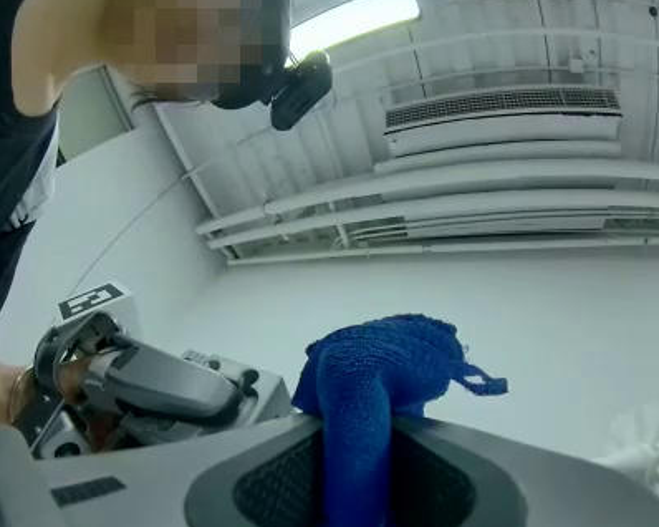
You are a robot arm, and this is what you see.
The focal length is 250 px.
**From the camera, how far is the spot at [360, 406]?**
Approx. 2.8 inches.

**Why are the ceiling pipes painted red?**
They aren't red; they're white.

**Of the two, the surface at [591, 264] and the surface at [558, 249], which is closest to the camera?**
The surface at [591, 264].

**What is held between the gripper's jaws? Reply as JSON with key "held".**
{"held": "blue cloth"}

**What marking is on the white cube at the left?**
It has a black and white square marker, like a fiducial tag.

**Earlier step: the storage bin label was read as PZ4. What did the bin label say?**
The bin label said PZ4.

